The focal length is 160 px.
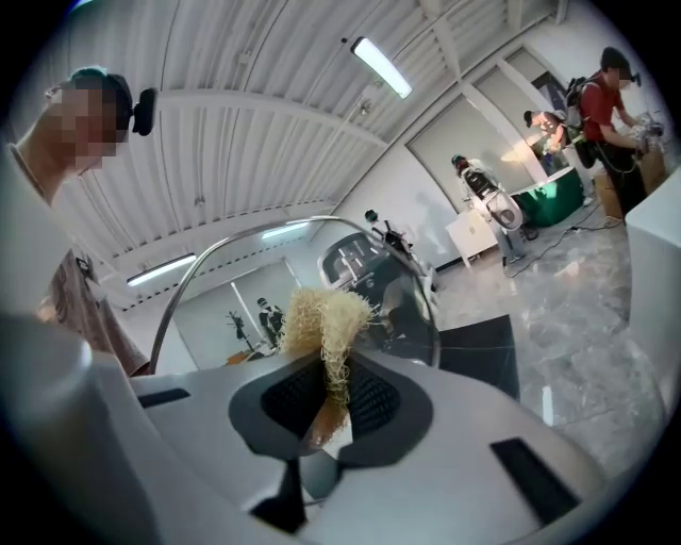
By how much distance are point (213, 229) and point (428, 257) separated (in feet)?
13.521

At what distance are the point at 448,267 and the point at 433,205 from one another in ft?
4.144

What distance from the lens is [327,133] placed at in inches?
78.96

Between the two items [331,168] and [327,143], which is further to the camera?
[331,168]

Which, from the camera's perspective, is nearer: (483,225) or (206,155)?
(206,155)

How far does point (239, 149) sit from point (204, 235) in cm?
149.8

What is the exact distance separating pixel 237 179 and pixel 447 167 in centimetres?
355.3

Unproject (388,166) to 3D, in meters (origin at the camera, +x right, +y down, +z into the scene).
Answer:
(1.067, -2.194, 3.033)

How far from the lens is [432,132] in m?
2.267

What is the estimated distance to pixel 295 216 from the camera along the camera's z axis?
3.393 metres

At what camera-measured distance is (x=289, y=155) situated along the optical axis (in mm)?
2047

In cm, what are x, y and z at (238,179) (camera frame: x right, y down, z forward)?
(-140.0, -124.6, 185.8)

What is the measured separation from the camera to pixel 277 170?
218.7 centimetres

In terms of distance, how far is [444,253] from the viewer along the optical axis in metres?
2.927

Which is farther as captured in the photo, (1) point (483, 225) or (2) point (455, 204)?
(2) point (455, 204)

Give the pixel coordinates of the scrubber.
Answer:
(324, 321)

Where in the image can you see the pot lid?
(233,298)

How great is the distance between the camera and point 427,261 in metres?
3.210

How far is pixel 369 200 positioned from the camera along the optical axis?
11.818 feet
